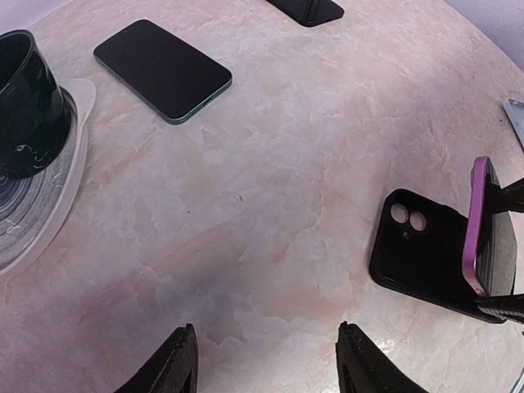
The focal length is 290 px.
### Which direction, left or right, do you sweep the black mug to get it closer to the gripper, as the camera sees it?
right

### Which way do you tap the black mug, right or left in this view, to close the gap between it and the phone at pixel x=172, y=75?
right

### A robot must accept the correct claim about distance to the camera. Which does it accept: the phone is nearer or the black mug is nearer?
the black mug is nearer

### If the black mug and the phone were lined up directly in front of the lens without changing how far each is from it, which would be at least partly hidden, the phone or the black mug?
the phone

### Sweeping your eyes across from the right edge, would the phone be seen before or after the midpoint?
after

